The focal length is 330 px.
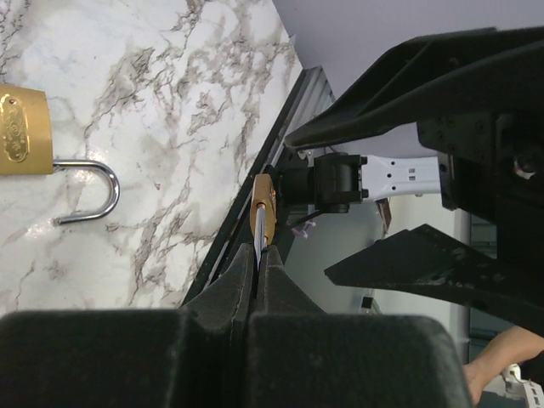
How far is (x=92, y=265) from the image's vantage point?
0.30 m

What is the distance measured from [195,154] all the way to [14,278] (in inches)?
8.91

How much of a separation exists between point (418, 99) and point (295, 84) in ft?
1.81

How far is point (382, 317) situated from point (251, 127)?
499 mm

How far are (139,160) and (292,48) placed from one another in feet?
1.36

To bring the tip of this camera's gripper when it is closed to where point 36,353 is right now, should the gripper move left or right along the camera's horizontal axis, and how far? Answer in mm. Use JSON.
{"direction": "left", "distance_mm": 16}

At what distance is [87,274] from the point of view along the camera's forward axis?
30.2cm

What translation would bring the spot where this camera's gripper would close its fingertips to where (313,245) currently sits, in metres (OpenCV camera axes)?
(0.083, 0.055, 0.512)

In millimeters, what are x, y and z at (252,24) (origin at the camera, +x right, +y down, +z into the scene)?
(-34, -292, 525)

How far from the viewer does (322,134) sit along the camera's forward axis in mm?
151

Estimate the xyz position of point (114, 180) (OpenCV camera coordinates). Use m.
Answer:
(-0.156, -0.027, 0.323)

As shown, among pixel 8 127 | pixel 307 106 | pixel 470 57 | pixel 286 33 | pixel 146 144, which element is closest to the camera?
pixel 470 57

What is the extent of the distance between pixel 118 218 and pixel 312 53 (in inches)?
21.17

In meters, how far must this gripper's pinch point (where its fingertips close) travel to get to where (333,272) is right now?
0.07

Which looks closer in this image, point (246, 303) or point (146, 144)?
point (246, 303)

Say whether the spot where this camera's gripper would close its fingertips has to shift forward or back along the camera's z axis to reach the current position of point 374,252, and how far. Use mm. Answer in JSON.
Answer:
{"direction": "forward", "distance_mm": 56}

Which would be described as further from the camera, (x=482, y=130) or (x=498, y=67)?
(x=482, y=130)

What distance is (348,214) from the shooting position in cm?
81.3

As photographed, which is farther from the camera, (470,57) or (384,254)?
(384,254)

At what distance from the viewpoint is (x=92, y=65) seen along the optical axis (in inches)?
12.23

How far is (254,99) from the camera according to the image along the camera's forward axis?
1.714 ft

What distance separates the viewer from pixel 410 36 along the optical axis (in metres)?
0.59

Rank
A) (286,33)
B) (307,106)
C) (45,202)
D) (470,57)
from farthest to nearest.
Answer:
1. (307,106)
2. (286,33)
3. (45,202)
4. (470,57)

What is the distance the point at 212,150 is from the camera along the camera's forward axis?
440 mm

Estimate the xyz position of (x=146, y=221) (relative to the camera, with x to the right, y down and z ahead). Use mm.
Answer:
(-136, 14, 354)

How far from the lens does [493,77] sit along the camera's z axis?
0.375 feet

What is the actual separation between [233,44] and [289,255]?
1.145ft
